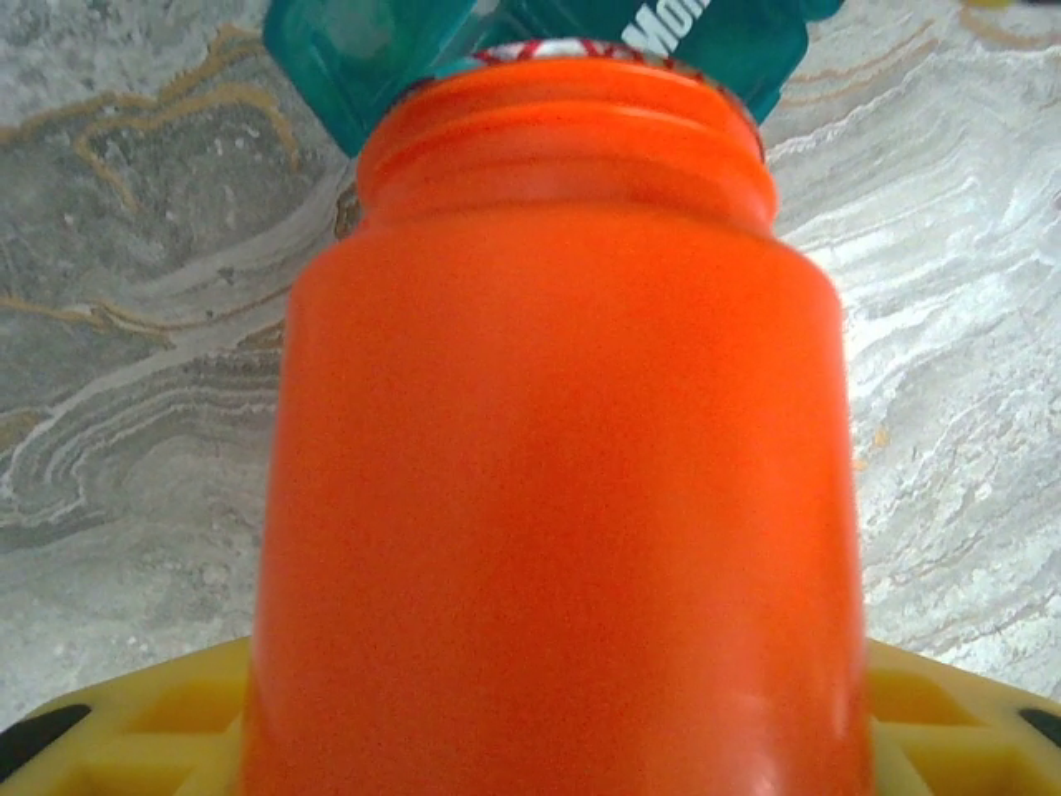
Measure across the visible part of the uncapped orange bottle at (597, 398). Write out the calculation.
Real size ≈ 5.6 cm
Edge pixels: (280, 398), (846, 398)
Apparent size = 846 - 280 = 566 px
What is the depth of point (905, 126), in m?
0.129
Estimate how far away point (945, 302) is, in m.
0.143
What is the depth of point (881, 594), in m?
0.158
